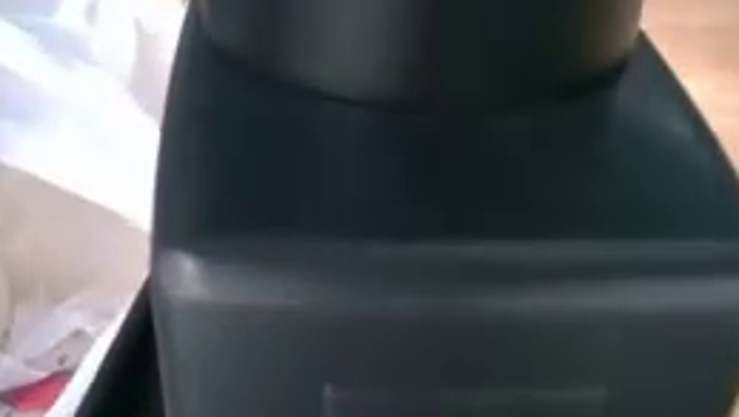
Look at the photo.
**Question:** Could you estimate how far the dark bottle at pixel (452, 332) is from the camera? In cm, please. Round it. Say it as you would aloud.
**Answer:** five centimetres

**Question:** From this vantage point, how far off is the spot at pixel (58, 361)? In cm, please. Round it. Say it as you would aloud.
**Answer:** forty-one centimetres

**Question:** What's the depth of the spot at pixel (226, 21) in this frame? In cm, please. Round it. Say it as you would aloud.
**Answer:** six centimetres

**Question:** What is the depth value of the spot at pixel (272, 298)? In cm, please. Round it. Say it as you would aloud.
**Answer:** five centimetres

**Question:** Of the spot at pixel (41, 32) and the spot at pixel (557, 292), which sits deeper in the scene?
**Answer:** the spot at pixel (41, 32)

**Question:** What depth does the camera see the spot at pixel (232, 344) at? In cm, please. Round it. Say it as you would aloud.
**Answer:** five centimetres

